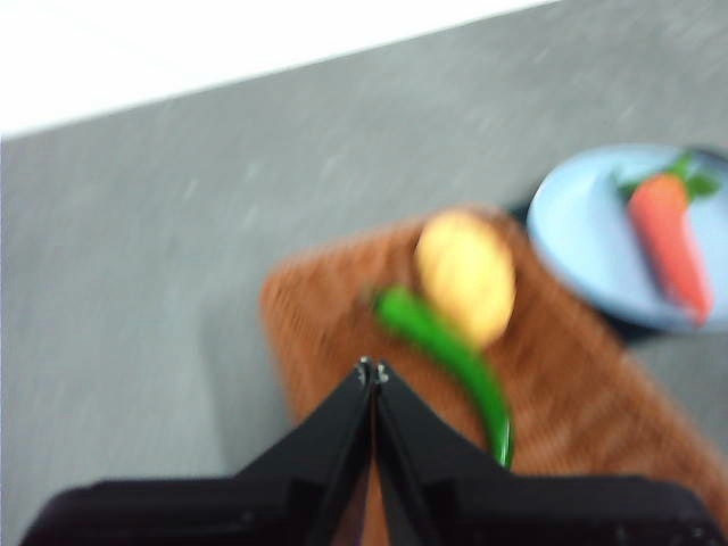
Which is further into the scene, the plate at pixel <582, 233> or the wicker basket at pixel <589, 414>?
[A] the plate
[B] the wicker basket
[A]

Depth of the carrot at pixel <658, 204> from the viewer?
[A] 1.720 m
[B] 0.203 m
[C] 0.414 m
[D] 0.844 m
[C]

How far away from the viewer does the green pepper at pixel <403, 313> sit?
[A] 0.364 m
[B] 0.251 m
[A]

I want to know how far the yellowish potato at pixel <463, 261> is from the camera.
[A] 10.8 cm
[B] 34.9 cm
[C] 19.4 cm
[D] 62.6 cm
[B]

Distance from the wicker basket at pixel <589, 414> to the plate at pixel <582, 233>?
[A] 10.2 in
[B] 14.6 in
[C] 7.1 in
[C]

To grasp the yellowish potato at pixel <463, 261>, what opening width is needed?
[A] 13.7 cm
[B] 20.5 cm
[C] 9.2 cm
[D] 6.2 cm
[C]

